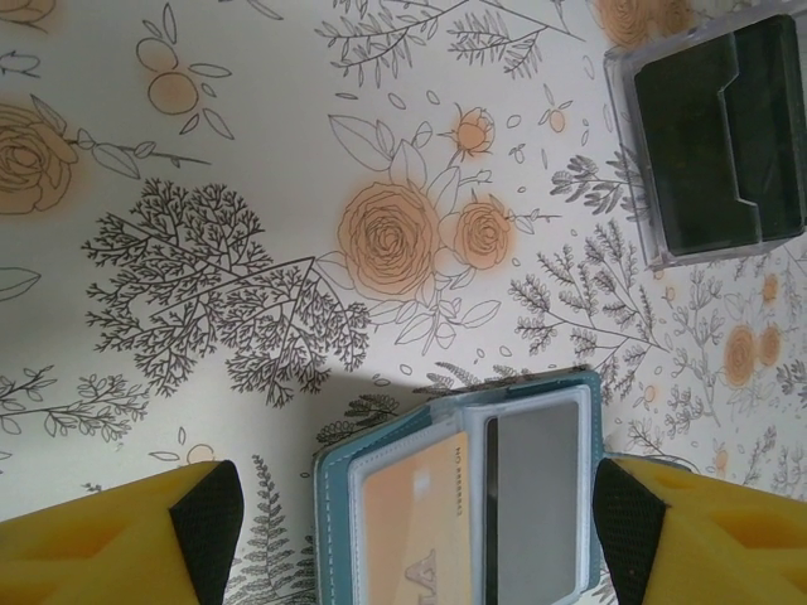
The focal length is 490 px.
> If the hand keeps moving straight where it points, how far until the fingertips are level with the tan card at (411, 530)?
about 38mm
